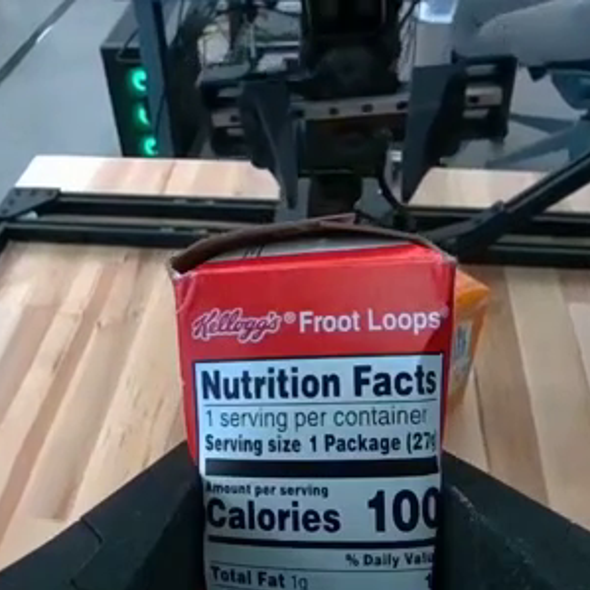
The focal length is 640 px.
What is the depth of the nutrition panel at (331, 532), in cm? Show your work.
Physical span ~ 3.2 cm
Edge pixels: (208, 535), (433, 531)
Apparent span = sqrt((433 - 208)**2 + (535 - 531)**2) = 225 px
Depth = focal length * physical span / apparent span = 640 * 3.2 / 225 = 9.1 cm
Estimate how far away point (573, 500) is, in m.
0.47
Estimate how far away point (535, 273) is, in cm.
65.2
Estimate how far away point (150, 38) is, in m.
1.60
